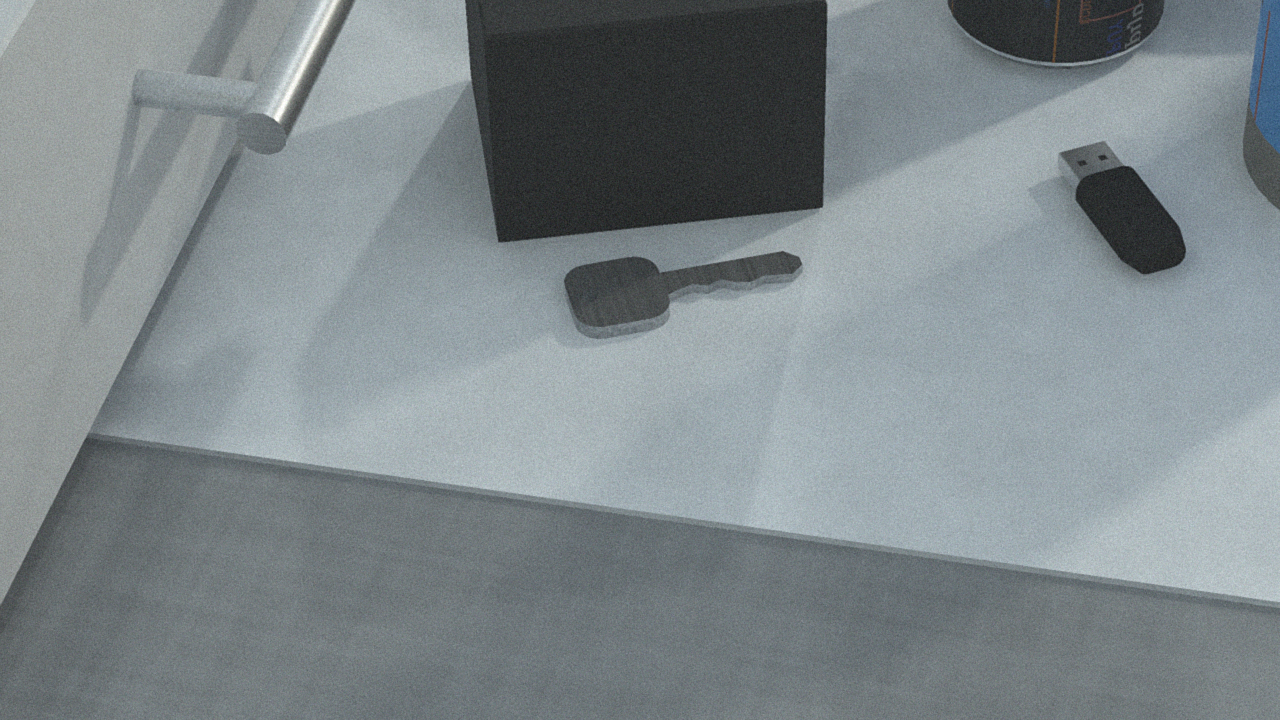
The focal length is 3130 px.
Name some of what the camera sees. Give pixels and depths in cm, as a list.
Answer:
- box [647, 111]: 69.4 cm

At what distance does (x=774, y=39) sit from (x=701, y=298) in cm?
6.0

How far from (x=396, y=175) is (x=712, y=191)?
0.252ft

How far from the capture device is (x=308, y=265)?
0.71 metres

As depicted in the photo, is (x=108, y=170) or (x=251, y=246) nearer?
(x=108, y=170)

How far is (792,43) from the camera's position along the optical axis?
2.254 feet

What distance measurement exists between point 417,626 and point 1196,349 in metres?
0.18

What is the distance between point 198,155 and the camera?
69.8 centimetres

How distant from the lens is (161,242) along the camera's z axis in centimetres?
68.2

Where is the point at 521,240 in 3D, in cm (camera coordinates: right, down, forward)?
(-2.7, -2.7, 71.5)

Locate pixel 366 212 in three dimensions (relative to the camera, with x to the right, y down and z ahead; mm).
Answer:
(-63, -34, 724)

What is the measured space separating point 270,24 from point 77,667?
0.18 metres

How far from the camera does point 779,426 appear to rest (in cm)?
66.8

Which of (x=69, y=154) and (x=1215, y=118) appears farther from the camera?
(x=1215, y=118)

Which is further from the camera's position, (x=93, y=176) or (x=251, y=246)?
(x=251, y=246)

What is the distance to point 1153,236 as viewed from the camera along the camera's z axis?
0.70 m

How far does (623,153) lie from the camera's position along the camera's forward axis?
701 mm

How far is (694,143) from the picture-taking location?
70.2cm
